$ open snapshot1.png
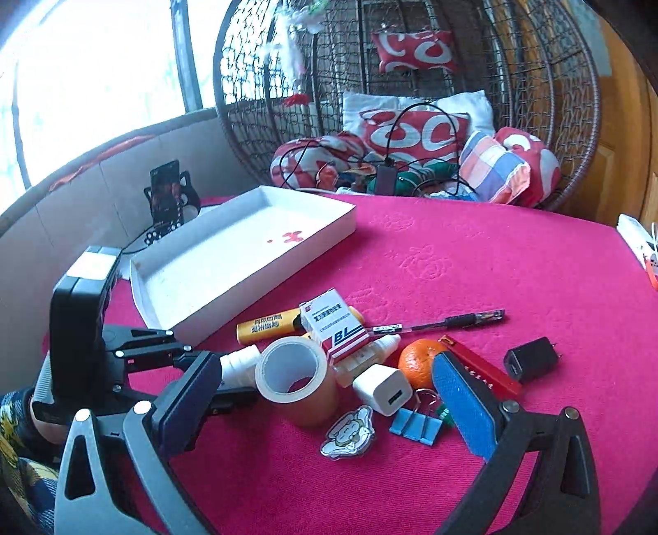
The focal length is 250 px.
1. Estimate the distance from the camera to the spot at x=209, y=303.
9.1 inches
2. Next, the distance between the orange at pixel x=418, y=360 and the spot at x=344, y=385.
2.3 inches
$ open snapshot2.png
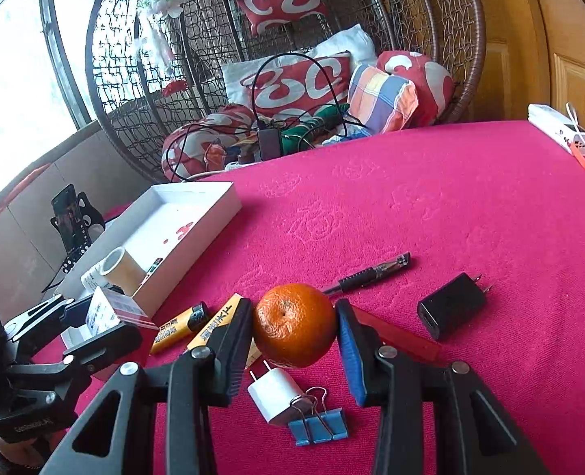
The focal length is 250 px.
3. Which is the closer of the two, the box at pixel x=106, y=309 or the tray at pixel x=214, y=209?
the box
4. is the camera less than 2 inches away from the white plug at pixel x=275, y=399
no
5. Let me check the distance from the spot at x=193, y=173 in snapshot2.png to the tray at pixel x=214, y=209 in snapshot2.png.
10.3 inches
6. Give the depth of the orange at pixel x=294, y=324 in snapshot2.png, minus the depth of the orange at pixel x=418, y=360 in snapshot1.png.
-2.3 inches
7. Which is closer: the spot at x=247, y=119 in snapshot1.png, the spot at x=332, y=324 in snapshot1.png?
the spot at x=332, y=324 in snapshot1.png
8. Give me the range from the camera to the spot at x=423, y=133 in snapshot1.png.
27.4 inches
